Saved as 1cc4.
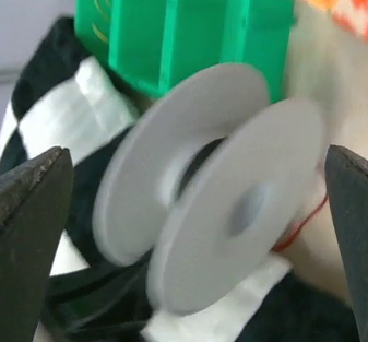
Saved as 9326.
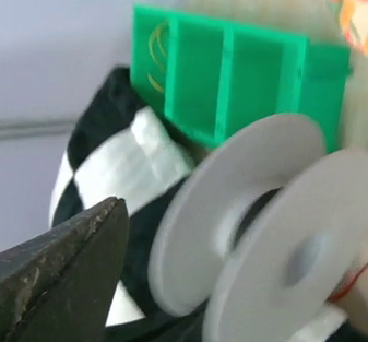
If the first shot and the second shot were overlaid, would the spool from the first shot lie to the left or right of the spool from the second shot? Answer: left
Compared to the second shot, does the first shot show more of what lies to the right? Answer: yes
